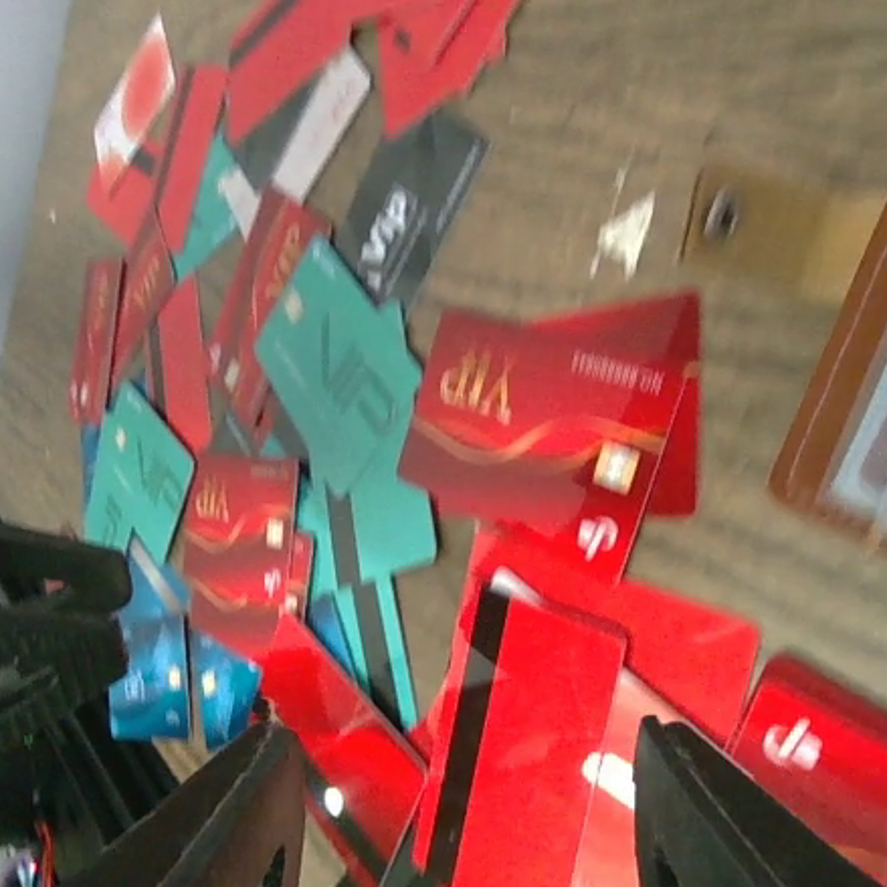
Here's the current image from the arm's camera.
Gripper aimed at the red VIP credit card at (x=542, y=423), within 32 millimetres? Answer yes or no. Yes.
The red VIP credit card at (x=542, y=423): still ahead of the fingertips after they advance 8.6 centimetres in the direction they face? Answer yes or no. Yes.
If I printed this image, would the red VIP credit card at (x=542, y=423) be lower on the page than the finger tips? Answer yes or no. No.
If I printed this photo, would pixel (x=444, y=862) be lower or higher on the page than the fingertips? Lower.
